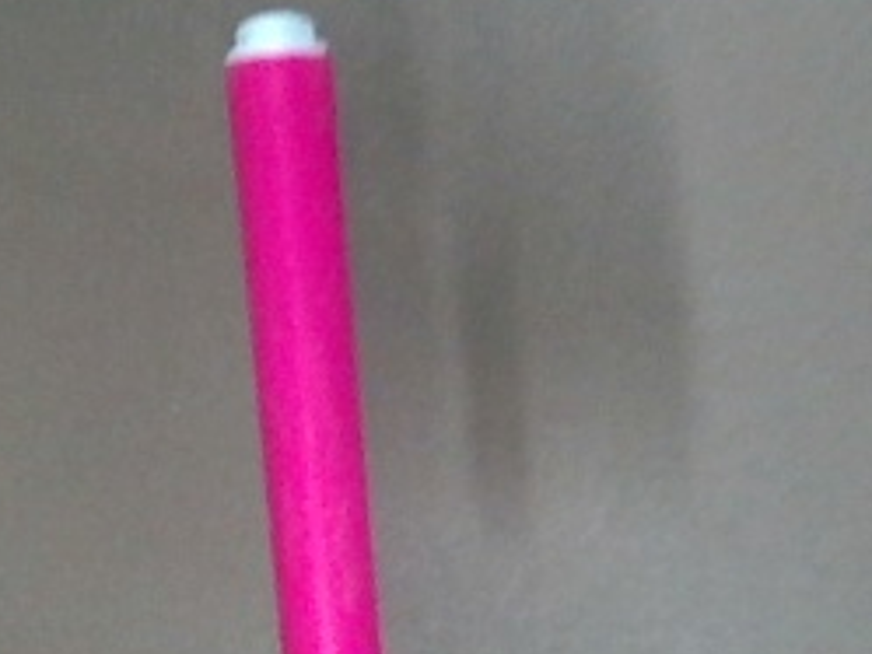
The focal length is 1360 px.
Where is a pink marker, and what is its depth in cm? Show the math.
Position in the image: (274, 71)
Opposite edges: (263, 466), (361, 458)
Span in the image = sqrt((361 - 263)^2 + (466 - 458)^2) = 98 px
True span ≈ 1.5 cm
Depth = focal length * true span / span in the image = 1360 * 1.5 / 98 = 20.8 cm
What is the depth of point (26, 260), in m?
0.210
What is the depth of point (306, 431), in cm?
20.0
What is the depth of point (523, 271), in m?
0.203
